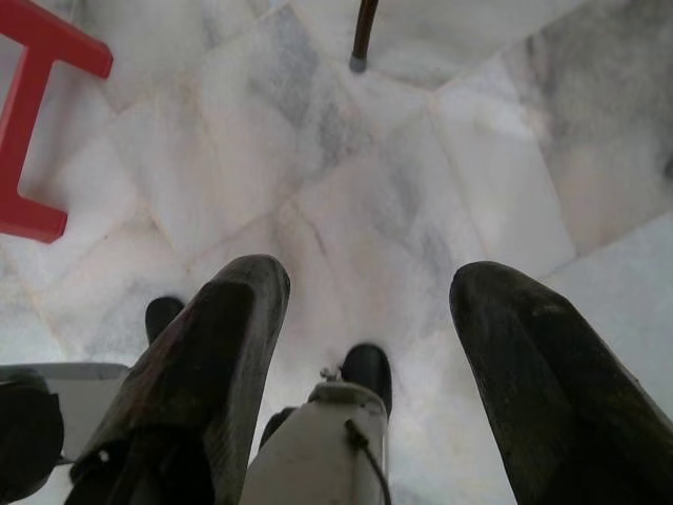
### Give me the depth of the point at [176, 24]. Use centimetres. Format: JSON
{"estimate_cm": 67.8}

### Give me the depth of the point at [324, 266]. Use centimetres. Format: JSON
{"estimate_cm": 63.6}

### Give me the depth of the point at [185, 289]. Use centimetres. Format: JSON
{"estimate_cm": 65.9}

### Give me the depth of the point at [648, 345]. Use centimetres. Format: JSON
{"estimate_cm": 58.0}

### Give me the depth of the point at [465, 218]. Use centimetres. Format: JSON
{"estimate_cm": 61.3}

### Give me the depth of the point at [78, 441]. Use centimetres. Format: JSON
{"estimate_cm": 34.2}

